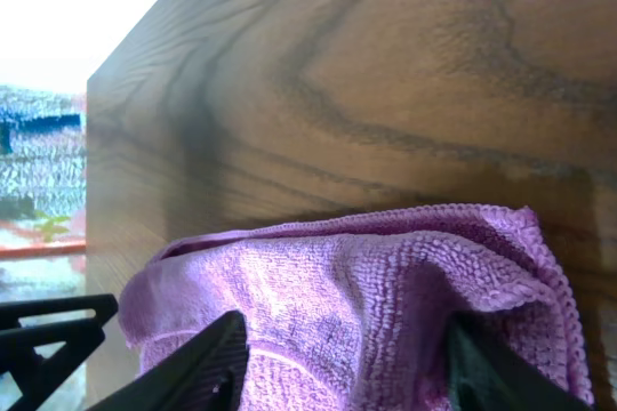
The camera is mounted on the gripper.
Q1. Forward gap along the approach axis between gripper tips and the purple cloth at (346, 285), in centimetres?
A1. 2.1

